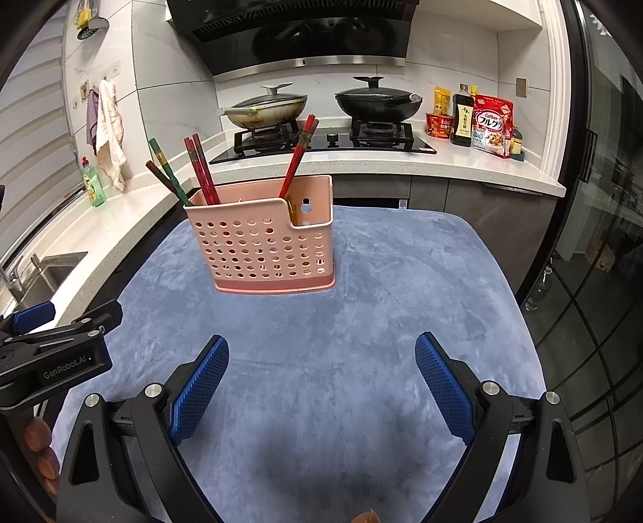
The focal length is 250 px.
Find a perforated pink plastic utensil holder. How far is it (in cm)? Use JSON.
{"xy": [253, 249], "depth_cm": 30.6}
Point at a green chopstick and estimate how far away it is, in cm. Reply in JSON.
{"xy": [152, 142], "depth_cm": 21.2}
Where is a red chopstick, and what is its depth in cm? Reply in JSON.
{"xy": [311, 122], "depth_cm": 24.4}
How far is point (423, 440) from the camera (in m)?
0.190
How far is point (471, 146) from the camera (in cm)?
79.8
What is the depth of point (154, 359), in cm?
26.7
